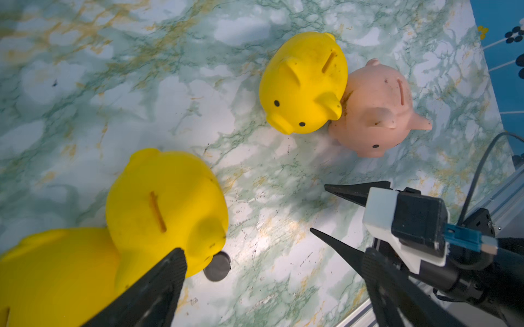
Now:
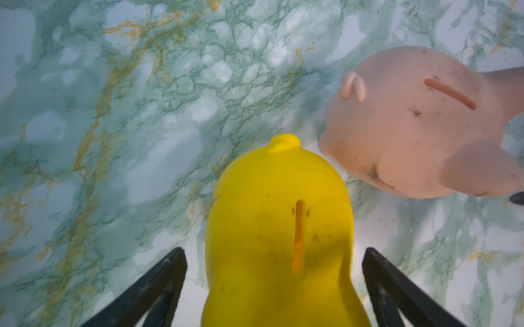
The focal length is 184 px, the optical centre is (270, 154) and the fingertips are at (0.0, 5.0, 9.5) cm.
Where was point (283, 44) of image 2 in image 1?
[336, 16]
